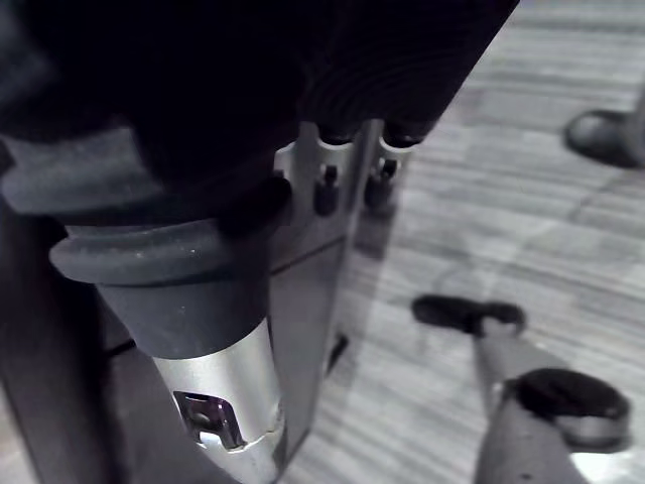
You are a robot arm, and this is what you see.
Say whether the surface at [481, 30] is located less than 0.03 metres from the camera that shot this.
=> No
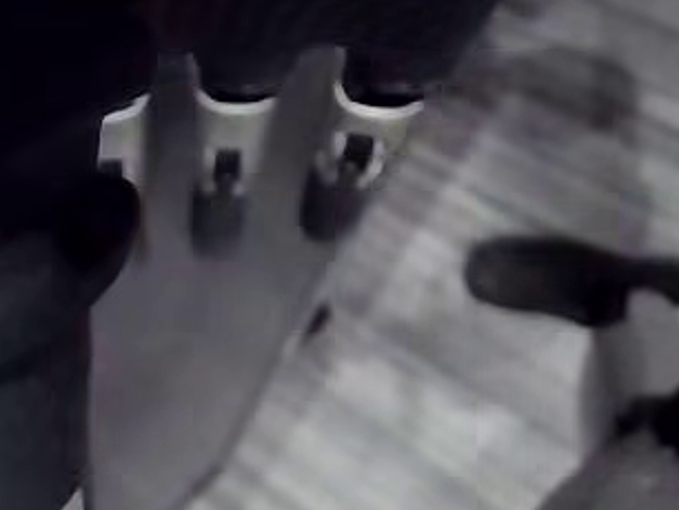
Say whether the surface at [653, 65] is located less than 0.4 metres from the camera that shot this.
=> No
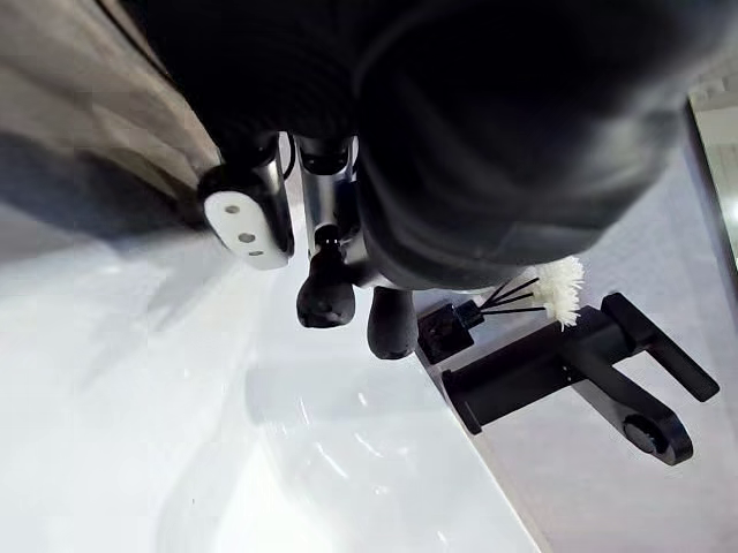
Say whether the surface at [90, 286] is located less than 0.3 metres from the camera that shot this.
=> Yes
